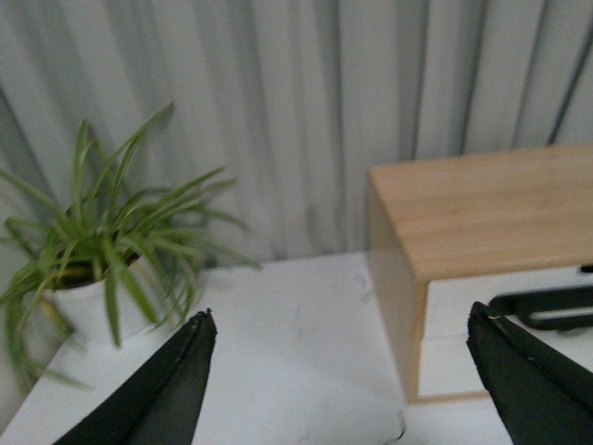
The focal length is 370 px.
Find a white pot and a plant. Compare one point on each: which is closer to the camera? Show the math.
White pot: pixel (81, 305), depth: about 51.0 cm
Plant: pixel (107, 227), depth: about 56.3 cm
Compare the depths: 51.0 < 56.3
Closer: white pot
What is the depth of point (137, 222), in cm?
58.8
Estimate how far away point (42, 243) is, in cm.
57.2
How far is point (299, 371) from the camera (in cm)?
50.1
